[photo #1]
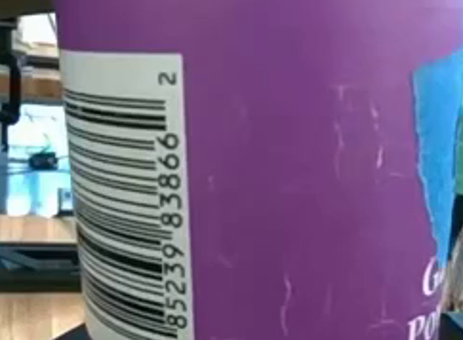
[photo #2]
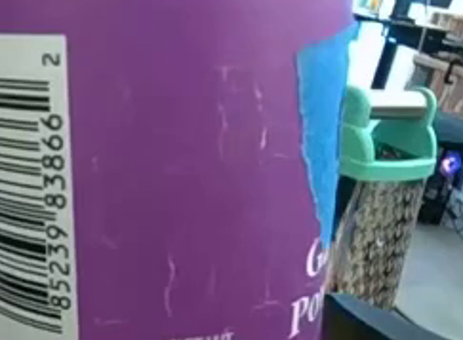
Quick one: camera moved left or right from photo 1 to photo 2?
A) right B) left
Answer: A
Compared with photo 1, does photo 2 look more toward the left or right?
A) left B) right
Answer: B
